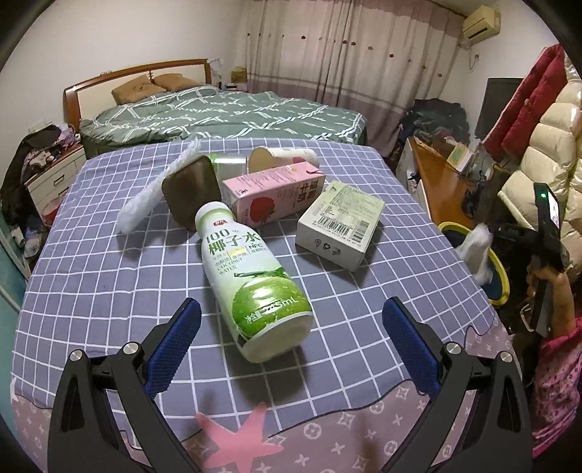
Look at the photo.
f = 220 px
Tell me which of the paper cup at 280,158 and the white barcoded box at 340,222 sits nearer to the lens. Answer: the white barcoded box
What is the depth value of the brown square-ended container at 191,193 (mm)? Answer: 219 mm
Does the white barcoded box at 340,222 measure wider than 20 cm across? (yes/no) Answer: no
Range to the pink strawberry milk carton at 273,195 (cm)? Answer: 22.7 cm
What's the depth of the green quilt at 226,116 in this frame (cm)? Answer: 117.0 cm
